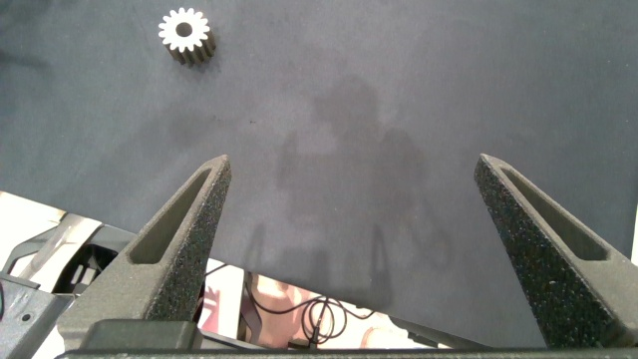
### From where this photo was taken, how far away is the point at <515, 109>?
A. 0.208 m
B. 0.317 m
B

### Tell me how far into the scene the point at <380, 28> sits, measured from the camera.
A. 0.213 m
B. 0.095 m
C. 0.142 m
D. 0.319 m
D

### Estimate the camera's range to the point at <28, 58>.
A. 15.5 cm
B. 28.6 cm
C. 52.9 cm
B

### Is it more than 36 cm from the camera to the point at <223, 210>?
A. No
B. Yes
A

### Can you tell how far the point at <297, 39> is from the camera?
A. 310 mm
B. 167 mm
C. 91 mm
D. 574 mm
A

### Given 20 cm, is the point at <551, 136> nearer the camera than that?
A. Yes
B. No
B

